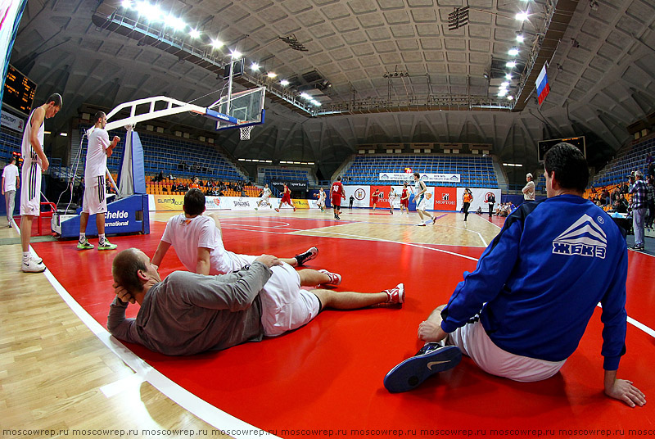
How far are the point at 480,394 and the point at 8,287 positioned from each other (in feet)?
13.3

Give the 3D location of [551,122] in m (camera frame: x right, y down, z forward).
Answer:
(21.08, -9.13, 27.44)

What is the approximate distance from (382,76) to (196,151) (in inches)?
843

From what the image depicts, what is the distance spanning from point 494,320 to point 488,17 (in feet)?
65.4

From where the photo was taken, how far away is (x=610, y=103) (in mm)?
21438

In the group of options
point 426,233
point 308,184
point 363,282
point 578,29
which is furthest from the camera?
point 308,184

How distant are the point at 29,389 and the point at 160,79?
27233mm

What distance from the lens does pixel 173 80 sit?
23250mm

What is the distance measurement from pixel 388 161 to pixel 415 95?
34.2ft

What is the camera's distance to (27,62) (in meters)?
17.8

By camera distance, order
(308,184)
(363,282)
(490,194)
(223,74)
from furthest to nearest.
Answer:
(308,184) → (490,194) → (223,74) → (363,282)

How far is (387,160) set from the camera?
36.4 meters

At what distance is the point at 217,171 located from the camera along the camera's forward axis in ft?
106

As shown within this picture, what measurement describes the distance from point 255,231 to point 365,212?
1499cm

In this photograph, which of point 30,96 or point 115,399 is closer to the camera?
point 115,399

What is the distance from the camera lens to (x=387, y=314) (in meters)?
2.46

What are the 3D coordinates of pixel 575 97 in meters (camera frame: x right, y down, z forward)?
(18.80, -9.23, 22.12)

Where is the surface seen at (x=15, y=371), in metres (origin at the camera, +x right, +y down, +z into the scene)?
(-1.62, 0.79, 1.51)

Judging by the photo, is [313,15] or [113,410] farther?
[313,15]

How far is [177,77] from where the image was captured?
22.9 meters

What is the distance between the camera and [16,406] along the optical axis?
1256 mm

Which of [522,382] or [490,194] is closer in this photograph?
[522,382]

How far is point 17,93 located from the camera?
15.0 meters
